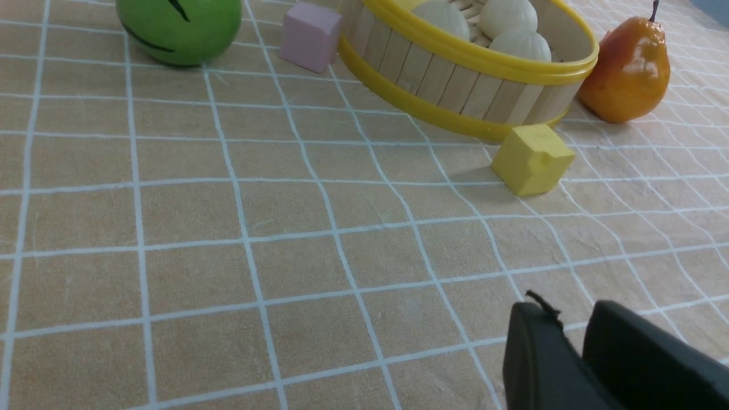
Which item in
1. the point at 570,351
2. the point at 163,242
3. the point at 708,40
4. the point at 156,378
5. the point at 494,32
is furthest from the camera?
the point at 708,40

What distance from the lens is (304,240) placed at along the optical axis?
270mm

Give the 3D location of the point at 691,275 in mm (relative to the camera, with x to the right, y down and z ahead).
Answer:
(219, 43, 350)

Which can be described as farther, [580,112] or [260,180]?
[580,112]

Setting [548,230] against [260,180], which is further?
[548,230]

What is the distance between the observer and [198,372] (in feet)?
0.677

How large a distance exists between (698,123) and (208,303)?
0.523 m

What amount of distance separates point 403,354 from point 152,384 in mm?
108

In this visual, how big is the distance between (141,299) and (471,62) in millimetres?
253

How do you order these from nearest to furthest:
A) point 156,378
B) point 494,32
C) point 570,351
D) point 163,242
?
point 570,351 < point 156,378 < point 163,242 < point 494,32

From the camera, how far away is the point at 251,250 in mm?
255

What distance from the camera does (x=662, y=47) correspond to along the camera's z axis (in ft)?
1.418

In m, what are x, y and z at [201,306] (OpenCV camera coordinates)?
(-0.073, 0.042, 0.227)

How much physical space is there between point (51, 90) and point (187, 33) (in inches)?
3.22

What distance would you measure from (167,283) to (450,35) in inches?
9.47

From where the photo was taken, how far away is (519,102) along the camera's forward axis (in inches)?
14.63

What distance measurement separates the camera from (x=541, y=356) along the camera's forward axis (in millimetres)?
92

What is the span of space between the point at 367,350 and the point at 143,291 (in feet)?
0.334

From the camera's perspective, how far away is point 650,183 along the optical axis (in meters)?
0.417

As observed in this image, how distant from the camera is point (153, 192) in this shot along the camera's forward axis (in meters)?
0.262

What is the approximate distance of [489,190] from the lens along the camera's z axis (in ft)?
1.143

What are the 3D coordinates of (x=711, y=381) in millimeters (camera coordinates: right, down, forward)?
(58, 29, 87)

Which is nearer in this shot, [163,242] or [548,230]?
[163,242]
